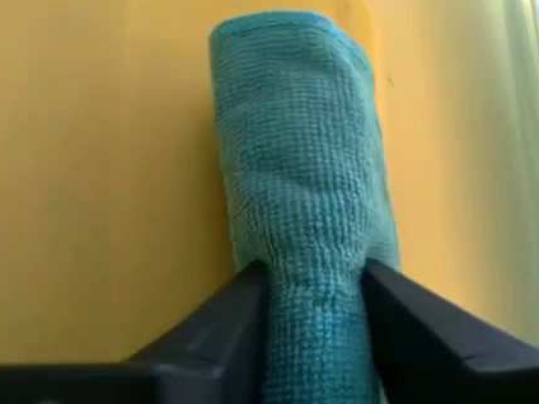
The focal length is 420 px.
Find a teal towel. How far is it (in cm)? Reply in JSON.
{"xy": [303, 168], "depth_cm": 9.6}
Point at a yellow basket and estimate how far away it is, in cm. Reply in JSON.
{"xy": [43, 168], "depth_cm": 11.6}
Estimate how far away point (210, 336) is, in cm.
6.6
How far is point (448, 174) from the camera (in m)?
0.19
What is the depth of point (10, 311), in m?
0.10
